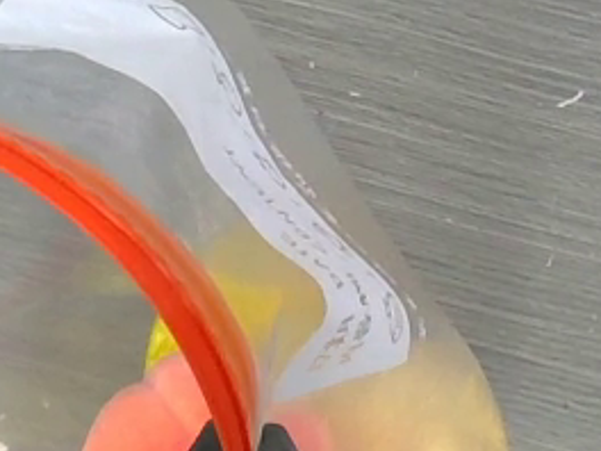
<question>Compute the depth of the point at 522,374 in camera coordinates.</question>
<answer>Approx. 35.3 cm.</answer>
